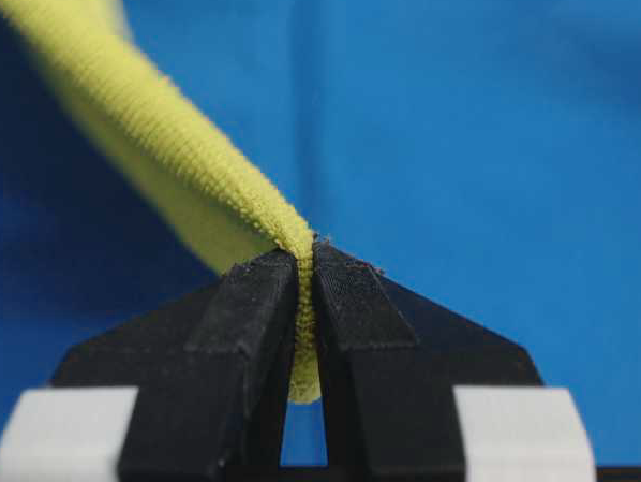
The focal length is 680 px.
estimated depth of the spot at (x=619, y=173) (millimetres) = 310
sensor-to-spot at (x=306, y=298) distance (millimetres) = 155
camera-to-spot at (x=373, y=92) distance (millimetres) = 295
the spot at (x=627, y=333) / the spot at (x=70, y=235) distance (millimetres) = 235
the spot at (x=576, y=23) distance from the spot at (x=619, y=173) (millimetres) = 73
